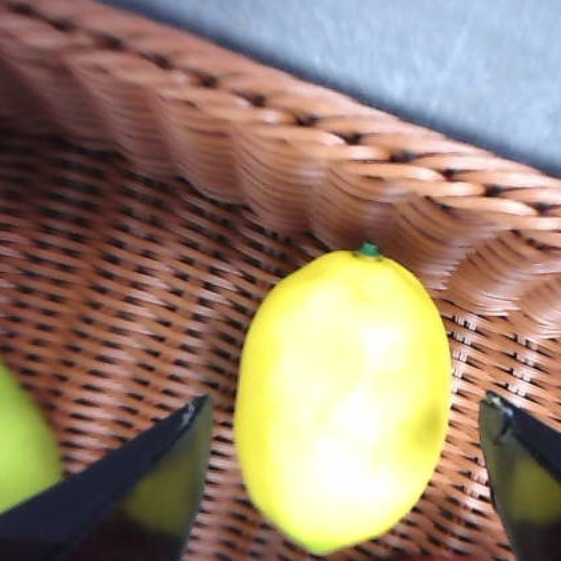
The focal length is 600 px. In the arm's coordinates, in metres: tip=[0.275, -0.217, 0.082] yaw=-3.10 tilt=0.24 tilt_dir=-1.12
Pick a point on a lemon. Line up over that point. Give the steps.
Lemon: pixel (340, 400)
Going straight down, the gripper lands at: (350, 401)
Gap right in the picture ≈ -0.002 m
Gap up in the picture ≈ 0.000 m
Picture right, in the arm's axes = (cos(yaw), sin(yaw)) = (cos(-3.10), sin(-3.10)) = (-0.999, -0.042)
Picture up, in the arm's axes = (-sin(yaw), cos(yaw)) = (0.042, -0.999)
Move = gap right × picture right + gap up × picture up = -0.002 × (-0.999, -0.042) + 0.000 × (0.042, -0.999) = (0.002, 0.000) m
New position = tip + move = (0.275, -0.217) + (0.002, 0.000) = (0.277, -0.217) m
Length of the move = √(0.002² + 0.000²) = 0.002 m
Lined up before the move (within 0.02 m)? 0.002 < 0.02, so yes
